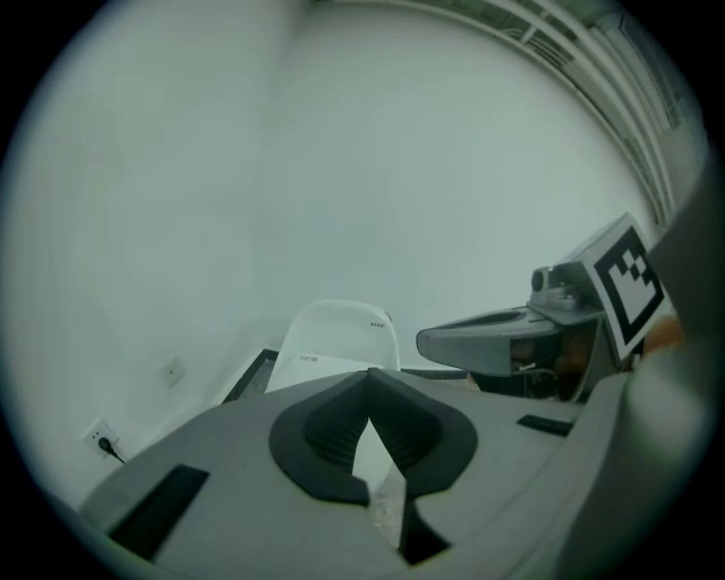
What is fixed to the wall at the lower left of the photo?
It is a power outlet with a plug in it.
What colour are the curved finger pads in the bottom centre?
They are black.
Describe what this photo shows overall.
This is a round fisheye view of the corner of a room with plain, pale walls. A gripper with dark, curved fingers fills the lower part, and another similar device carrying a square marker is on the right. A piece of furniture with a rounded back stands behind the gripper.
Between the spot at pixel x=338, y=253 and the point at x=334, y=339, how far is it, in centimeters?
40.2
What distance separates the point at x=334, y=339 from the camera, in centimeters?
54.6
